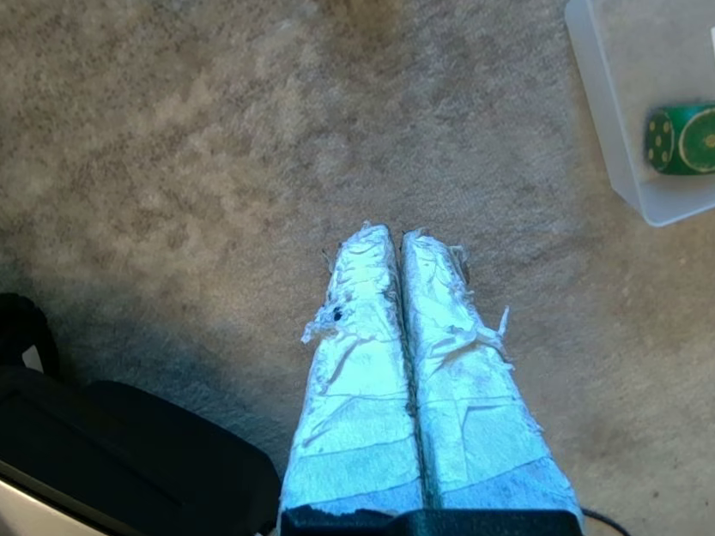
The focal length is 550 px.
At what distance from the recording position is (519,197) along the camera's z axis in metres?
0.46

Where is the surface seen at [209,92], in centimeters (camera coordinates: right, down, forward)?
(-11.9, -14.1, 44.5)

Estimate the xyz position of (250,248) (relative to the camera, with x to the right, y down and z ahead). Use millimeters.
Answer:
(-93, -17, 481)

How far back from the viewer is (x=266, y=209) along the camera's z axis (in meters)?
0.47

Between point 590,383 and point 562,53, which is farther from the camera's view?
point 590,383

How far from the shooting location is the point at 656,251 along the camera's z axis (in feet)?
1.56

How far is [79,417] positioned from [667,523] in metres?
0.56

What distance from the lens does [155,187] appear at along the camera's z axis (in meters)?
0.47

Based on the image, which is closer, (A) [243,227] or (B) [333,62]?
(B) [333,62]

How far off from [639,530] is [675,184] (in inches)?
14.11

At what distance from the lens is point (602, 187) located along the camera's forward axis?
0.46m

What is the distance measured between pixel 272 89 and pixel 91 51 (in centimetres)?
14.7

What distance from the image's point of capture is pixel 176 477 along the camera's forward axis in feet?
1.16

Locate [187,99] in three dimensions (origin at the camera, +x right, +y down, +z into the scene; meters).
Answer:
(-0.138, -0.137, 0.447)

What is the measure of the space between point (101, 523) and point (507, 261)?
0.36 meters

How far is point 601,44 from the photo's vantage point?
0.36 meters

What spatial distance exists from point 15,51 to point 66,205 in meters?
0.13

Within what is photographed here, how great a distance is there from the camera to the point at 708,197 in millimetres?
395

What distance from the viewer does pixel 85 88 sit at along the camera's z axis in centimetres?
44.7

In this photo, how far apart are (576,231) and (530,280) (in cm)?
5.6

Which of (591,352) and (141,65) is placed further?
(591,352)
